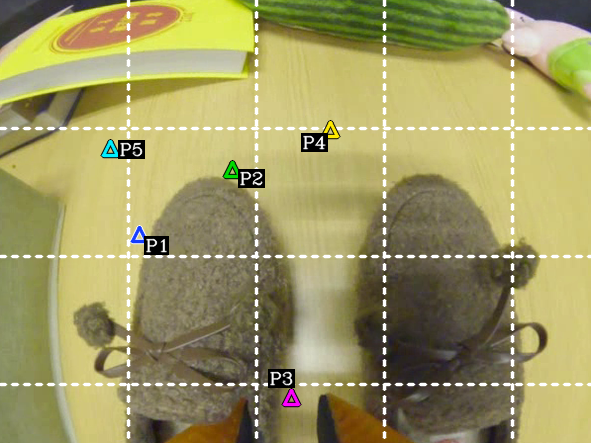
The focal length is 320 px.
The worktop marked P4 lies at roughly 254 mm from the camera.
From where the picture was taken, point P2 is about 244 mm away.
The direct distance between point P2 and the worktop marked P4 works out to 86 mm.
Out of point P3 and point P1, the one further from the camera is point P1.
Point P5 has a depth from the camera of 273 mm.
